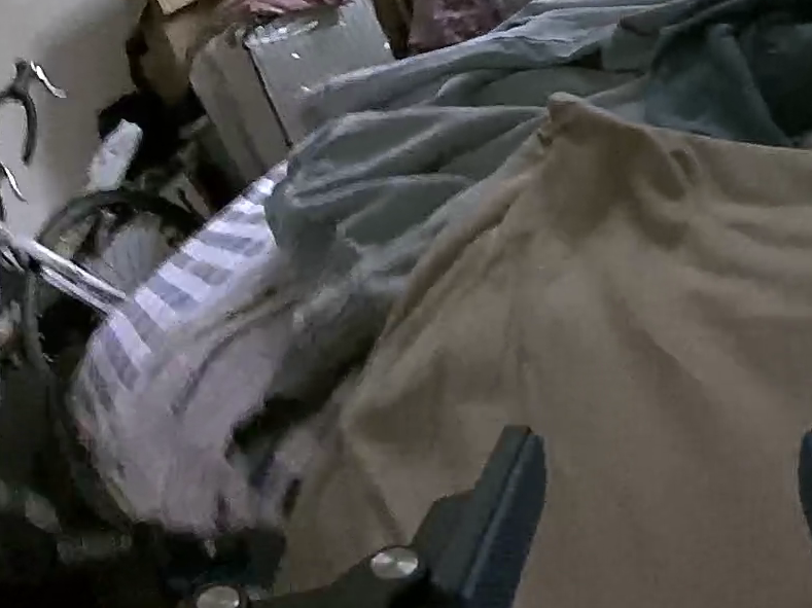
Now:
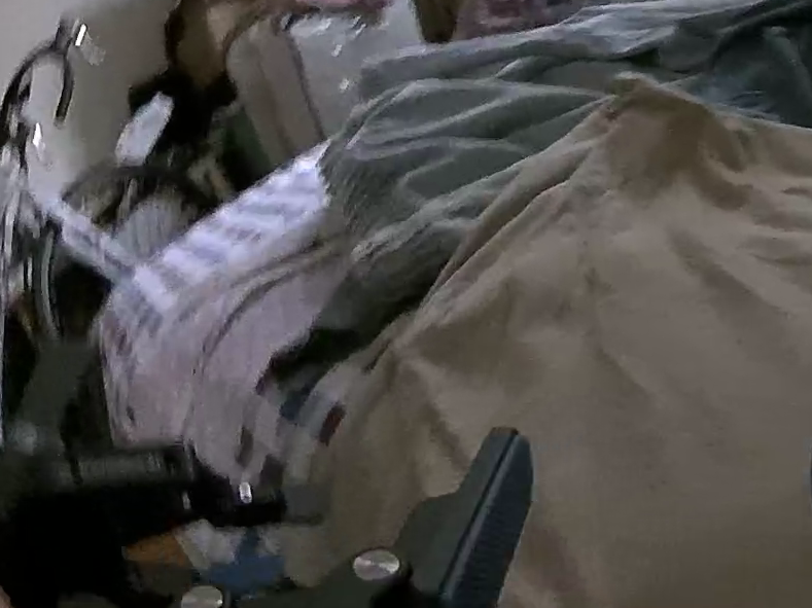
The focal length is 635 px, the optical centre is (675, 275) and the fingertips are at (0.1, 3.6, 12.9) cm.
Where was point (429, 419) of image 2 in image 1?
[374, 501]
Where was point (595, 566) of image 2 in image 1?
out of view
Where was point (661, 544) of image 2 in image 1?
out of view
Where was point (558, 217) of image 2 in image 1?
[489, 270]
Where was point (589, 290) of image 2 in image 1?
[521, 358]
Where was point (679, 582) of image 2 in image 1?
out of view
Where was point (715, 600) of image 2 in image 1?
out of view
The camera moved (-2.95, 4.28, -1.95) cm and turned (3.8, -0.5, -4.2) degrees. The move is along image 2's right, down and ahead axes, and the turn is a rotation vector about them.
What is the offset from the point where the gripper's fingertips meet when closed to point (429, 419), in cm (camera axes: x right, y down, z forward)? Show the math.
Match in image 1: (374, 501)
Lens distortion: too large to triangulate
Depth ~ 25.5 cm
Right of the camera ~ -10.6 cm
Down from the camera ~ 6.2 cm
Offset = (right, down, depth) - fingertips = (-10.6, 6.2, 25.5) - (0.1, 3.6, 12.9) = (-10.7, 2.6, 12.6) cm
Is that point where the fingertips would close? no
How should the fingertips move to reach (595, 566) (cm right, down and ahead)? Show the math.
Match in image 1: out of view, so can't triangulate
Depth ~ 18.6 cm
Right of the camera ~ -2.5 cm
Down from the camera ~ 9.3 cm
Offset = (right, down, depth) - fingertips = (-2.5, 9.3, 18.6) - (0.1, 3.6, 12.9) = (-2.6, 5.7, 5.7) cm
Is that point where the fingertips would close? no
